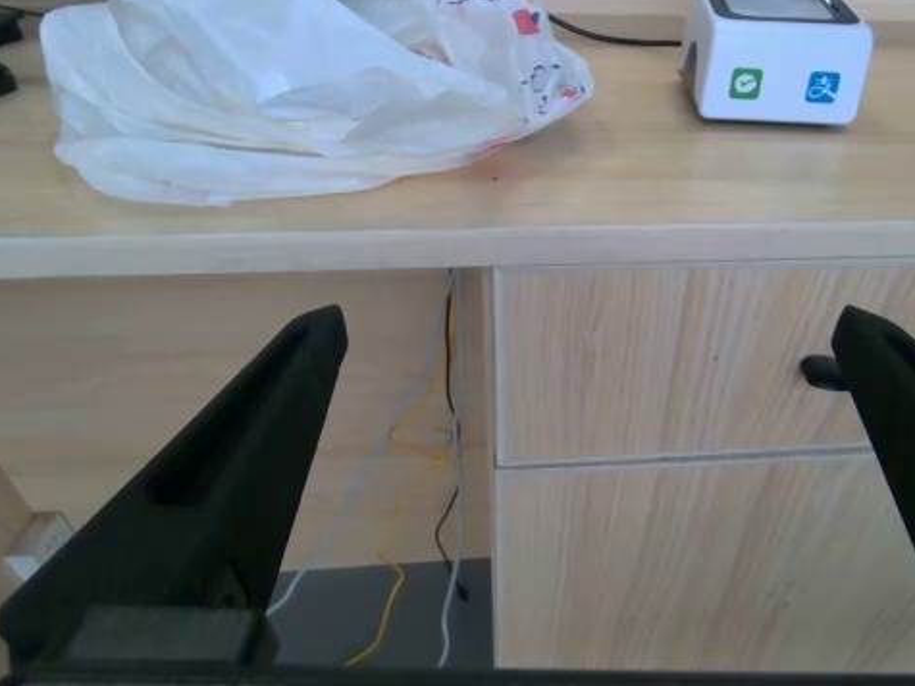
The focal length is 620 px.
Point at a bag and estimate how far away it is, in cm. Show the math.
Position in the image: (272, 95)
Edge pixels: (54, 99), (584, 99)
Size in the image = 584 - 54 = 530 px
Actual size ~ 27.9 cm
Depth = focal length * actual size / size in the image = 620 * 27.9 / 530 = 32.6 cm
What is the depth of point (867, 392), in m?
0.118
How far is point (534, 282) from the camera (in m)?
0.306
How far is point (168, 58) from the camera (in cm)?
29.8
